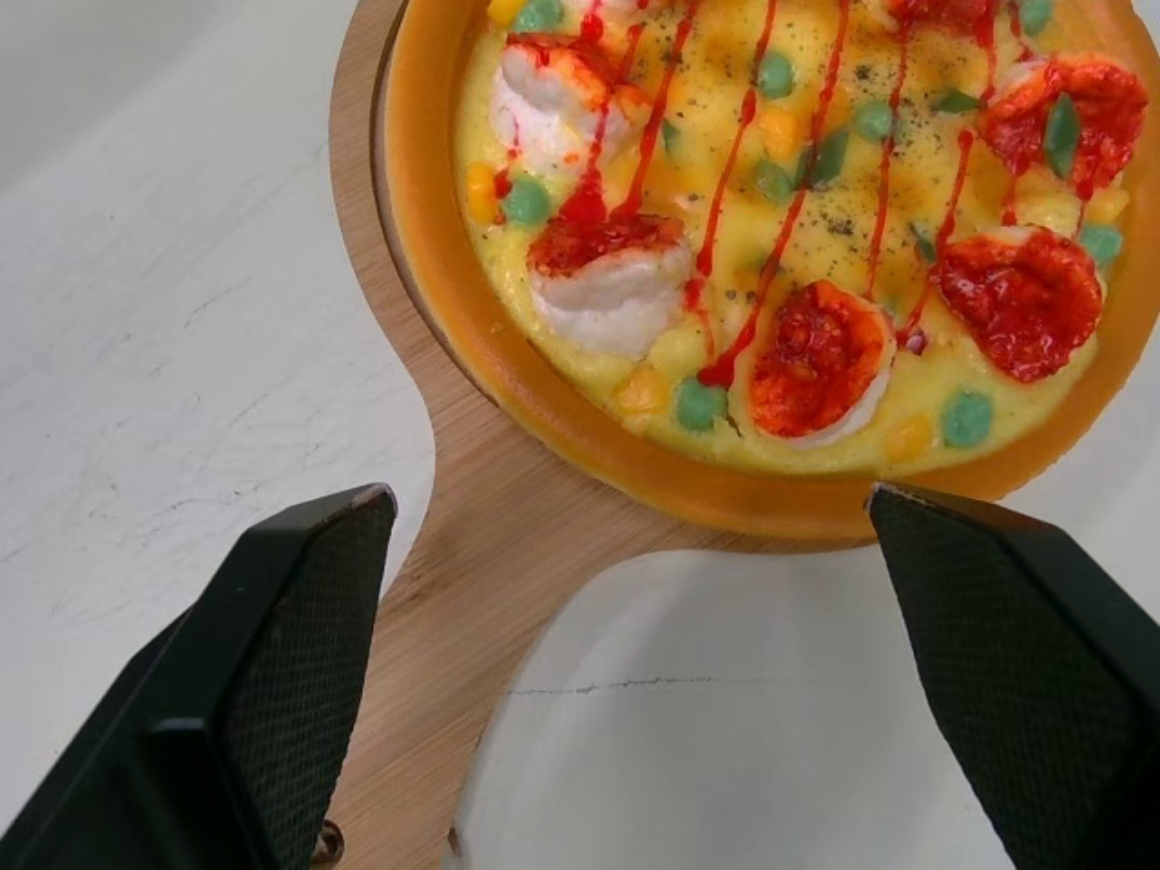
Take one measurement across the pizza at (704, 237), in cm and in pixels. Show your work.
Actual span ≈ 14.2 cm
Edges: (470, 237), (1121, 237)
Apparent span = 1121 − 470 = 651 px
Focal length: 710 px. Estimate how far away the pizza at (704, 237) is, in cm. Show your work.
Depth = focal length × actual span ÷ apparent span = 710 × 14.2 ÷ 651 = 15.5 cm
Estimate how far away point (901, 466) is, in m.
0.14
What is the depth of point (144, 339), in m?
0.15
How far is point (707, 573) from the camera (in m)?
0.15
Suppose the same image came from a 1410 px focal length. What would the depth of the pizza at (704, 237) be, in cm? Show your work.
Depth = focal length × actual span ÷ apparent span = 1410 × 14.2 ÷ 651 = 30.8 cm
